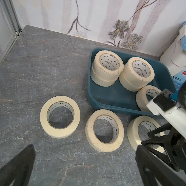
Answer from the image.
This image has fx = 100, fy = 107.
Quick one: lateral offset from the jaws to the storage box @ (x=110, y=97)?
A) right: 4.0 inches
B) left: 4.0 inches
A
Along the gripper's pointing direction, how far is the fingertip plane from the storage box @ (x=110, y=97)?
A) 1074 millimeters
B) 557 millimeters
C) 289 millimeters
C
